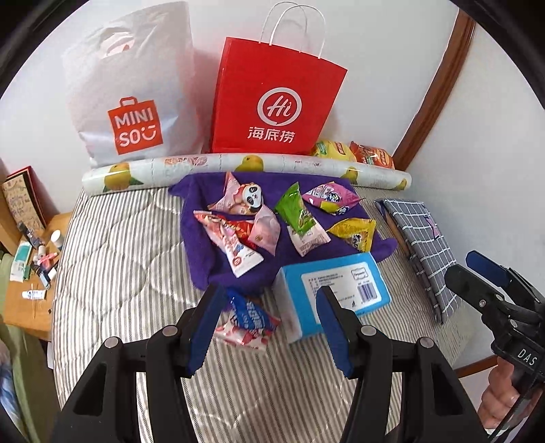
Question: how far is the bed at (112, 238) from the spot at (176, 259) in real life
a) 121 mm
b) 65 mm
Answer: a

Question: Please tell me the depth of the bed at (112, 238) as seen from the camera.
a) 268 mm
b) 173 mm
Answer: a

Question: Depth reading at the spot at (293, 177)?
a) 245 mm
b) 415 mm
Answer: b

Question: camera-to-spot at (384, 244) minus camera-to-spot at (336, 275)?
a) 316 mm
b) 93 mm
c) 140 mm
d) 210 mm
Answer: b

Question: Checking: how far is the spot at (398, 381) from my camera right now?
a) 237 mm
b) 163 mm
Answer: a

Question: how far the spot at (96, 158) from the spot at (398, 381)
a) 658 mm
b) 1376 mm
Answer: a

